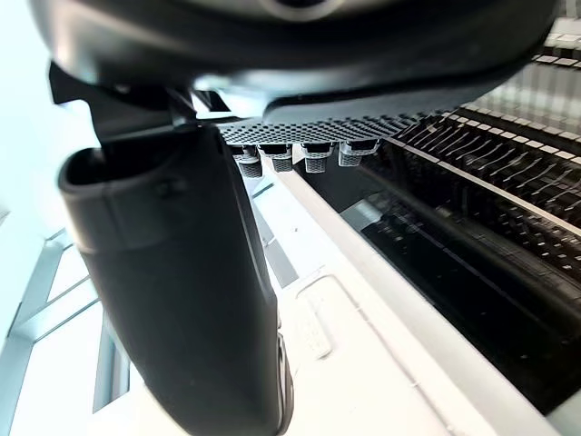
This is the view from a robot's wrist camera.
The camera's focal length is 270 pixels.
The camera is separated from the spot at pixel 242,341 by 62 millimeters.
The spot at pixel 542,123 appears at a camera distance of 447 millimeters.
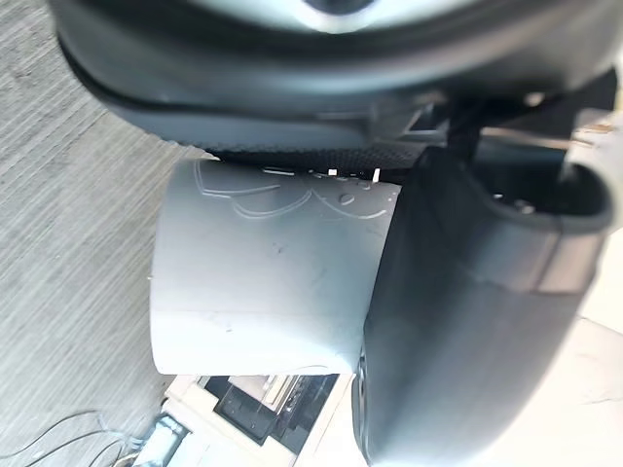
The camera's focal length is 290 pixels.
The camera is separated from the spot at pixel 124,193 by 818 millimeters.
The spot at pixel 173,301 appears at a camera distance of 77 millimeters.
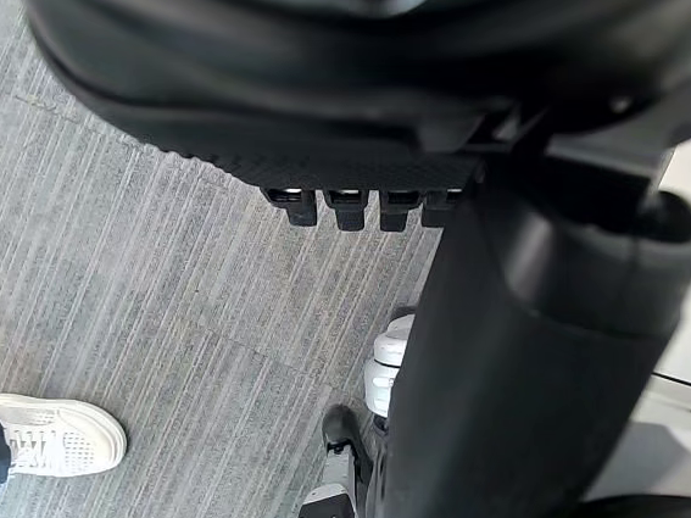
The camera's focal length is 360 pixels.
The camera is separated from the spot at pixel 462,512 by 60 millimeters.
The spot at pixel 372,37 appears at a camera distance of 46 millimeters.
